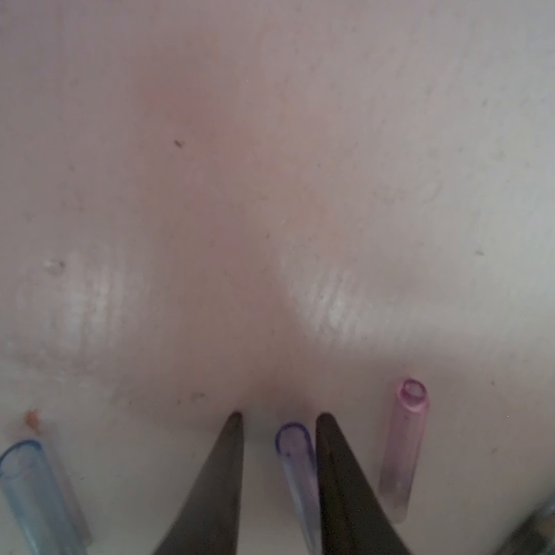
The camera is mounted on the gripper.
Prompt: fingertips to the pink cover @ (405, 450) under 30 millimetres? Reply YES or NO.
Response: NO

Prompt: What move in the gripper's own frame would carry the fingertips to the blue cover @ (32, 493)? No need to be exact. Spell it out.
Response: sixty-three millimetres left, then six millimetres down, then eleven millimetres back

